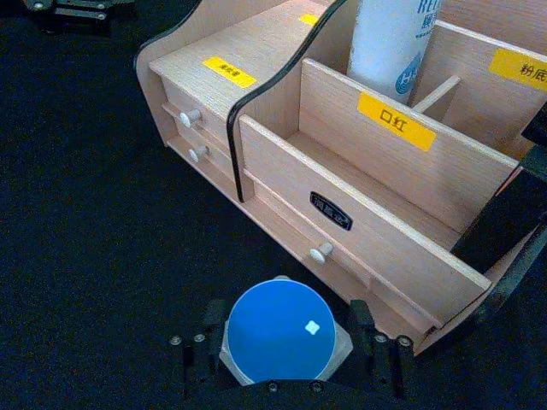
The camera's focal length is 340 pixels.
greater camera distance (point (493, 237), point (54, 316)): Point (54, 316)
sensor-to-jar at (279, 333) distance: 164 mm
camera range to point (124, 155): 318 mm
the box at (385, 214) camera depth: 161 mm
